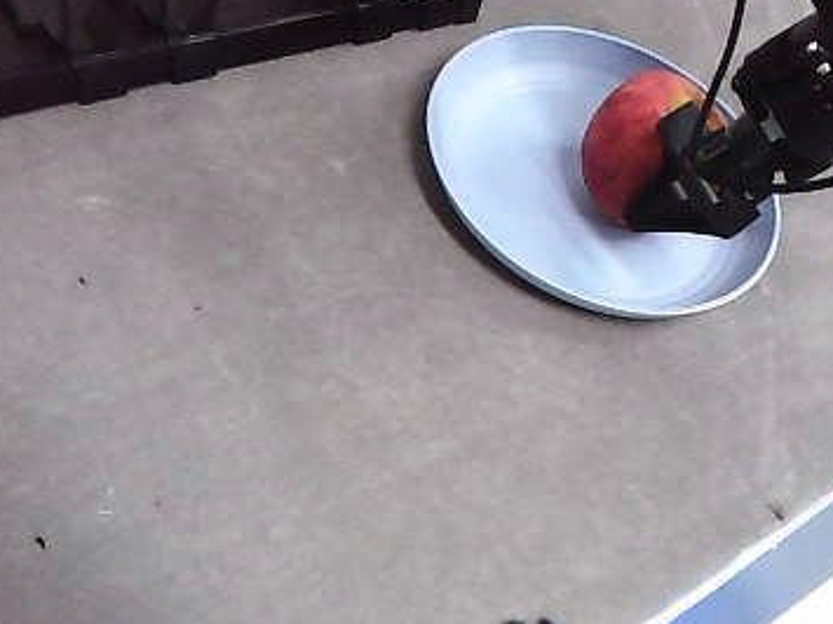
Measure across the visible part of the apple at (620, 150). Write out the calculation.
True size ≈ 7.1 cm
Edges: (592, 198), (669, 72)
Size in pixels = √((669 − 592)² + (198 − 72)²) = 148 px
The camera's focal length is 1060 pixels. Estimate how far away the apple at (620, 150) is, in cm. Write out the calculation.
Distance = focal length × true size ÷ size in pixels = 1060 × 7.1 ÷ 148 = 50.9 cm
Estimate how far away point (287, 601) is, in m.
0.410
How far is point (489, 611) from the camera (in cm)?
43.4
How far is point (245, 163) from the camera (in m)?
0.509
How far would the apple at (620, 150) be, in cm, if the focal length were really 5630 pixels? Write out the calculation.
Distance = focal length × true size ÷ size in pixels = 5630 × 7.1 ÷ 148 = 270.1 cm
